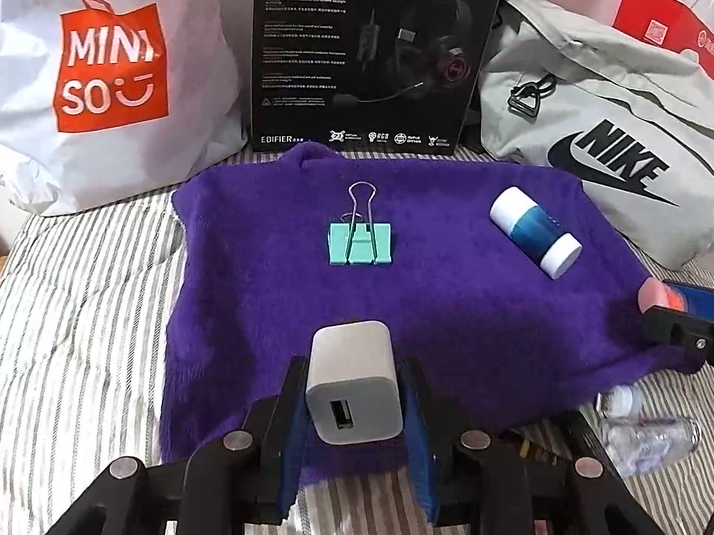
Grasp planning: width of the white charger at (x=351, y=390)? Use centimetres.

2.5 cm.

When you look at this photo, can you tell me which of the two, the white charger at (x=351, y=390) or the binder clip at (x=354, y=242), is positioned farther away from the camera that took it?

The binder clip.

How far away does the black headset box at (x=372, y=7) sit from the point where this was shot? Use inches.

10.0 in.

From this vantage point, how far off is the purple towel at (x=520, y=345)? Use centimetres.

22.8 cm.

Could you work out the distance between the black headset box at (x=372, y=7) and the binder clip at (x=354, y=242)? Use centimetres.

19.5 cm.

